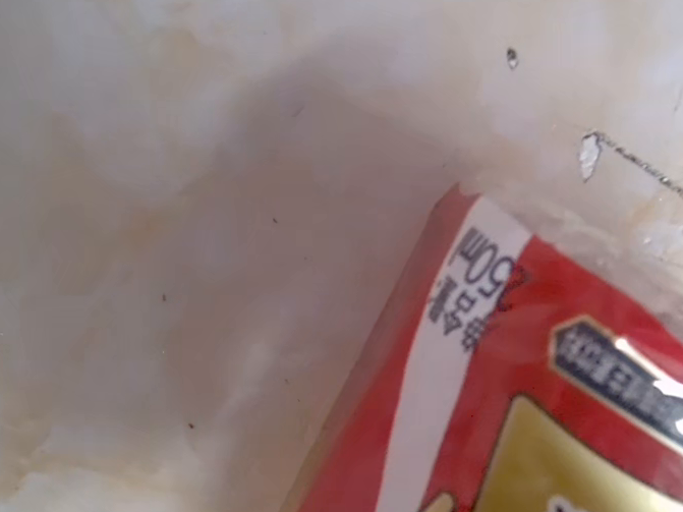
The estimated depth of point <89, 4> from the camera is 5in.
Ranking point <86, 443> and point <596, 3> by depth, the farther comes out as point <86, 443>.
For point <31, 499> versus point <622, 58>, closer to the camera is point <622, 58>.
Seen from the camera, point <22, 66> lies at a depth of 5in.
